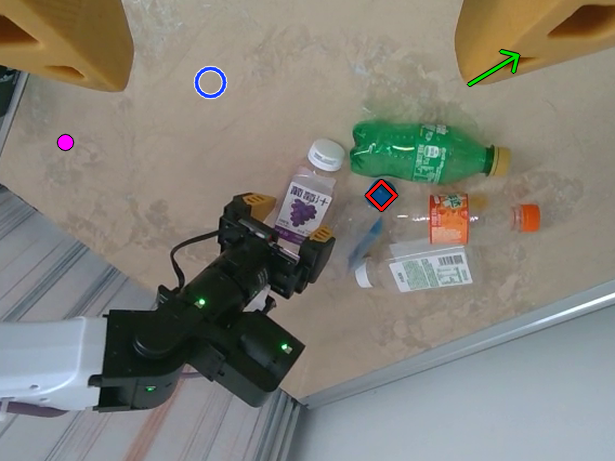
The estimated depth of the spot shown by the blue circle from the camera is 49.1 cm.
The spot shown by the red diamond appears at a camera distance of 48.2 cm.
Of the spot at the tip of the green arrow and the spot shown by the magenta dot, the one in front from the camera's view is the spot at the tip of the green arrow.
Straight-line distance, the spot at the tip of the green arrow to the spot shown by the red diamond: 40.9 cm.
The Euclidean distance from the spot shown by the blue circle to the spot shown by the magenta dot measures 27.0 cm.
